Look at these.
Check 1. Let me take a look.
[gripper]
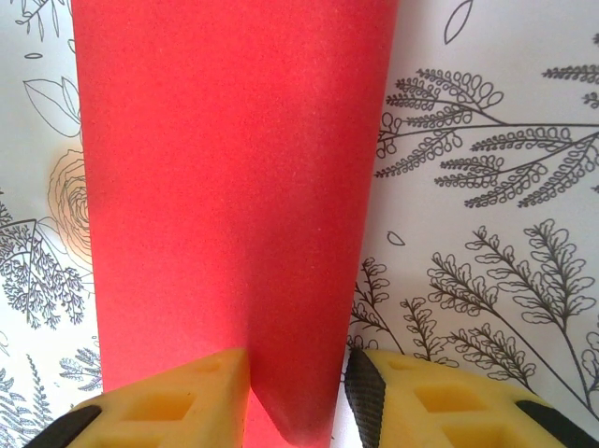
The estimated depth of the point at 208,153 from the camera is 90 millimetres.
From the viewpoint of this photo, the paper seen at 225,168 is 89 millimetres away.
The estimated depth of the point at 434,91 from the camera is 70 millimetres.
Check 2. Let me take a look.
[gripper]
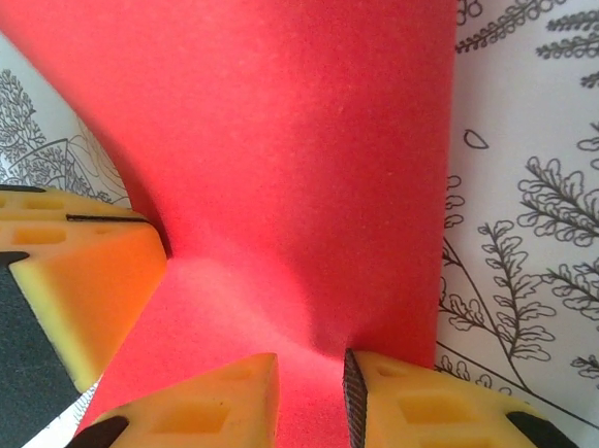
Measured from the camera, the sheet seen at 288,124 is 77 millimetres away.
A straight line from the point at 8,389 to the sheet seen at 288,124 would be 79 millimetres long.
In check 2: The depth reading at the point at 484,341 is 74 millimetres.
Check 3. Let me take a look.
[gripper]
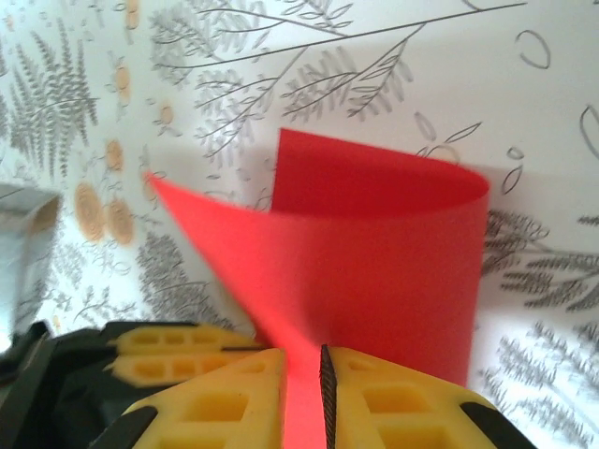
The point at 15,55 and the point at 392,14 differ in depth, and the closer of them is the point at 392,14.
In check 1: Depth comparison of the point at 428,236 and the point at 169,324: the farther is the point at 169,324.
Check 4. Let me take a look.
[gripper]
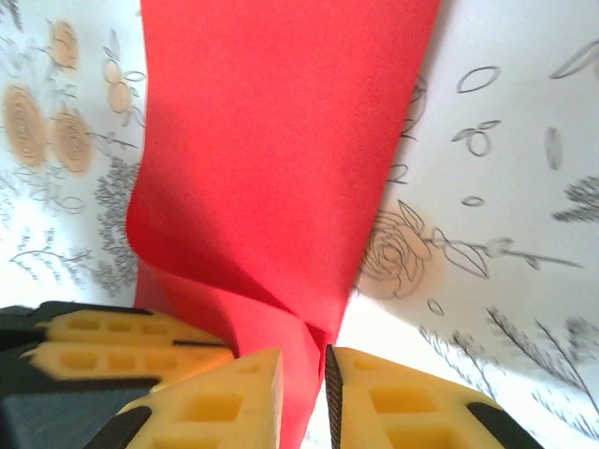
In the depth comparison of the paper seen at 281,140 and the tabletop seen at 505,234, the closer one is the tabletop.
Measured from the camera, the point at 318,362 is 120 millimetres away.
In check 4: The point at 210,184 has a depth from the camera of 125 millimetres.
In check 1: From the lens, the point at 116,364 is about 127 millimetres away.
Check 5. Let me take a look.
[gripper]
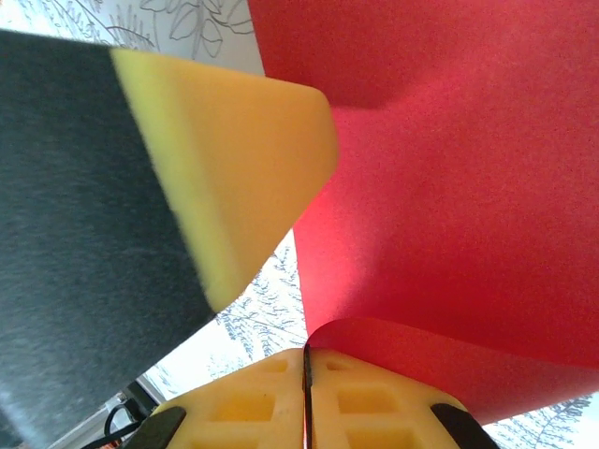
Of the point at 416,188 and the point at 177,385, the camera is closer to the point at 416,188.
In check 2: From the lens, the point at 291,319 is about 98 millimetres away.
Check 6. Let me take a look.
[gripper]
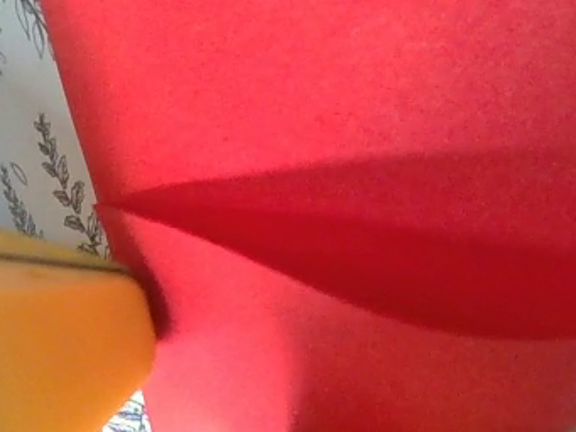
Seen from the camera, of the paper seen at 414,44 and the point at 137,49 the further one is the point at 137,49.
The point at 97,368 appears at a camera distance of 89 millimetres.
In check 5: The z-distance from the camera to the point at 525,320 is 73 millimetres.
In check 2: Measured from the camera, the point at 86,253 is 90 millimetres away.
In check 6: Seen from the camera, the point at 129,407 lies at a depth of 119 millimetres.
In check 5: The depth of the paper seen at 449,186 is 74 millimetres.
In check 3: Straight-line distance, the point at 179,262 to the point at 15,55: 225 millimetres.
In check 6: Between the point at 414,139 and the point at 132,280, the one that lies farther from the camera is the point at 132,280.
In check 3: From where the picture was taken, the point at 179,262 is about 191 millimetres away.
